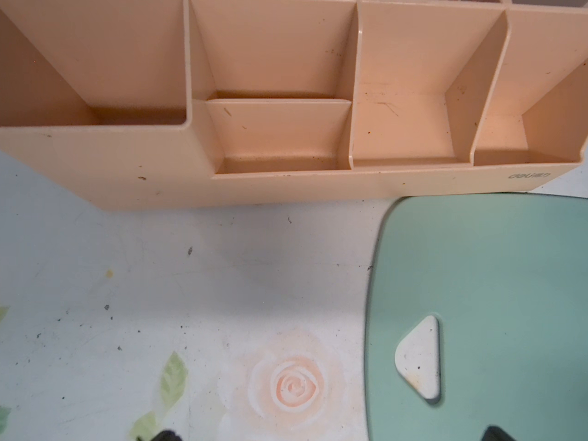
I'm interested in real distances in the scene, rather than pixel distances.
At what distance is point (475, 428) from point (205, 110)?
25.5cm

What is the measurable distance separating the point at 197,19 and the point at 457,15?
13.1 centimetres

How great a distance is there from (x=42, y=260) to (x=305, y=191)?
0.172m

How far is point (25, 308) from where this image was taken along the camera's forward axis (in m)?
0.211

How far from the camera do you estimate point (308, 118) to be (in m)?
0.184

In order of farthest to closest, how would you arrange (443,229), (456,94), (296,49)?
(443,229) > (456,94) > (296,49)

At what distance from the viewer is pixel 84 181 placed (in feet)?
0.589

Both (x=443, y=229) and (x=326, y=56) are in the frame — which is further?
(x=443, y=229)

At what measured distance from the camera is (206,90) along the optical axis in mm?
179

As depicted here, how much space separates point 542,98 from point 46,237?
0.364 meters

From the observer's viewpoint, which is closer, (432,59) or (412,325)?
(432,59)

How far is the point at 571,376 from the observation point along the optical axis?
0.200 metres

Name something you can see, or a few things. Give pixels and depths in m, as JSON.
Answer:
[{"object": "peach file organizer", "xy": [280, 107], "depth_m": 0.175}, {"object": "board", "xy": [567, 307], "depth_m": 0.213}]

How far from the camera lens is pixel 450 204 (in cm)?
23.0

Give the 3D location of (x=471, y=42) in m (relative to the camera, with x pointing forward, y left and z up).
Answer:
(0.176, -0.104, 0.096)

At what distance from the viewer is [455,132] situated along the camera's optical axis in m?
0.207

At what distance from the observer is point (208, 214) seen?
226 mm

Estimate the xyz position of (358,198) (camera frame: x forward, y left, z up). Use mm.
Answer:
(224, -48, 14)
